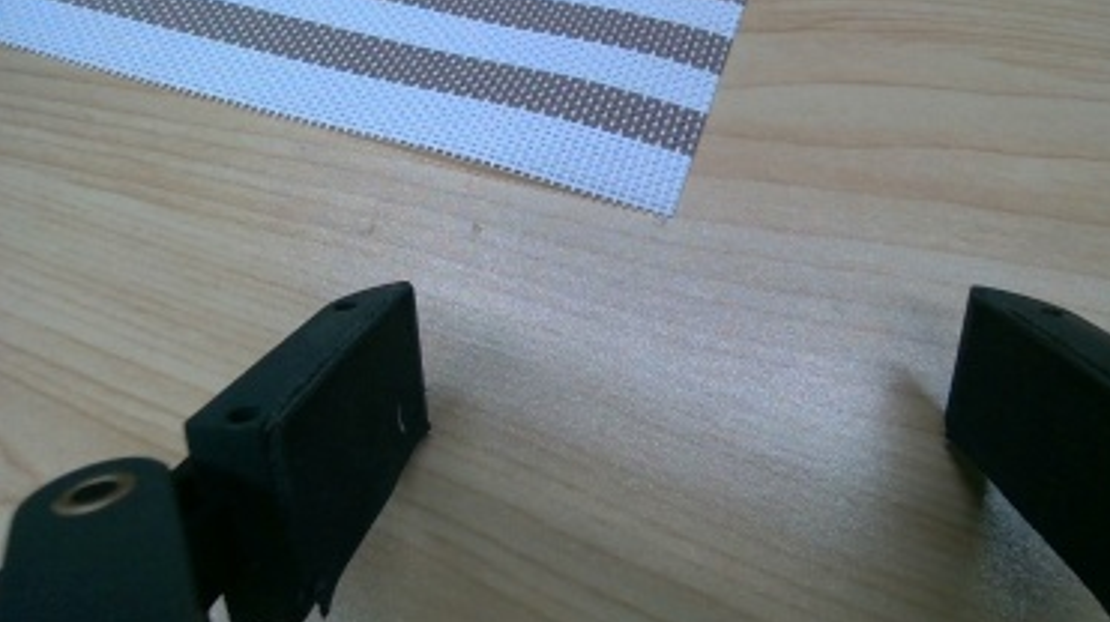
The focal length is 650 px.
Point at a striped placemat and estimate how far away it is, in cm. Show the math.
Location: (510, 43)
Opposite edges: (94, 65), (719, 65)
Size in pixels = 719 − 94 = 625 px
Real size ≈ 13.3 cm
Distance from the camera = focal length × real size / size in pixels = 650 × 13.3 / 625 = 13.8 cm
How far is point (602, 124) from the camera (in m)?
0.13
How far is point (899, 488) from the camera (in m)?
0.10
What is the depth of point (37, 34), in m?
0.14
